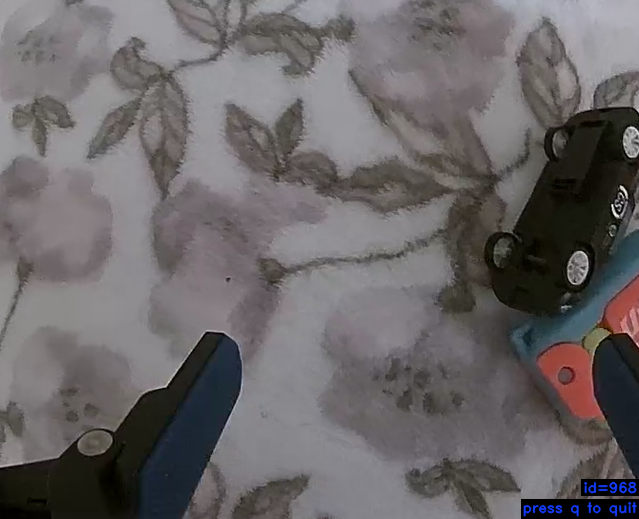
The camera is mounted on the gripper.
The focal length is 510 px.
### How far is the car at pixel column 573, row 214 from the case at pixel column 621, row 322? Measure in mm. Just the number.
37

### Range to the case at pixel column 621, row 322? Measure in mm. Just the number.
133

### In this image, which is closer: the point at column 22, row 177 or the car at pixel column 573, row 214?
car at pixel column 573, row 214

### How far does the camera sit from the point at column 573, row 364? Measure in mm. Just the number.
134

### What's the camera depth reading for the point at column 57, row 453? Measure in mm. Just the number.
167

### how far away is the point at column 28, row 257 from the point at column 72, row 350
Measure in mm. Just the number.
41

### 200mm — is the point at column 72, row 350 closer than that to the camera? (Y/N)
Y

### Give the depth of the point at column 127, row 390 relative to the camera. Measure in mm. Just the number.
167

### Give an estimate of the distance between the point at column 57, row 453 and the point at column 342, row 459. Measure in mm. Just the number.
110

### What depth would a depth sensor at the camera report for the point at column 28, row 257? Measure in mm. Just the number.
178

